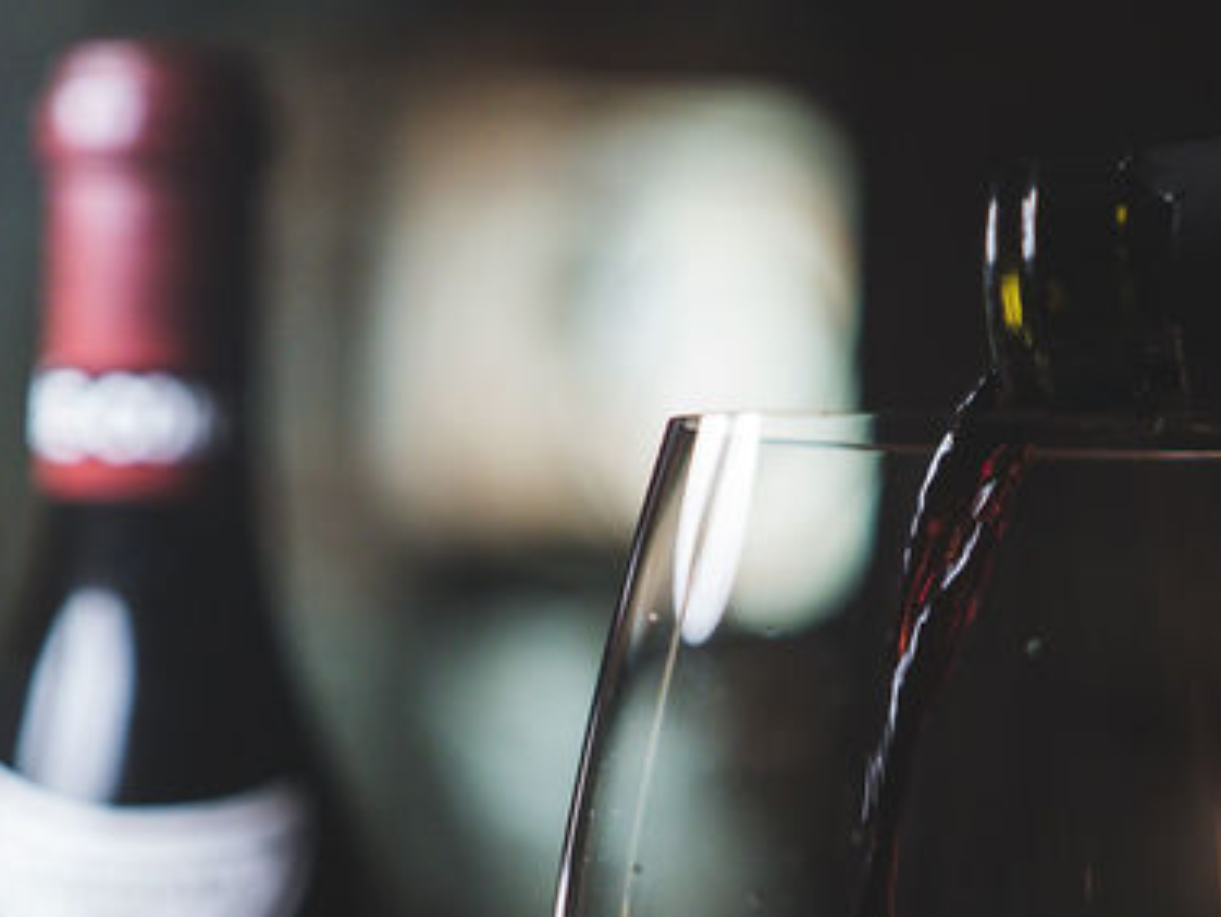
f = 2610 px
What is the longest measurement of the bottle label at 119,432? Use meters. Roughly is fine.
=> 0.03 meters or so.
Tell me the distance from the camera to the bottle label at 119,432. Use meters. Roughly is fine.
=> Approximately 0.44 meters.
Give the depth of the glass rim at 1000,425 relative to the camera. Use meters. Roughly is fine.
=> About 0.28 meters.
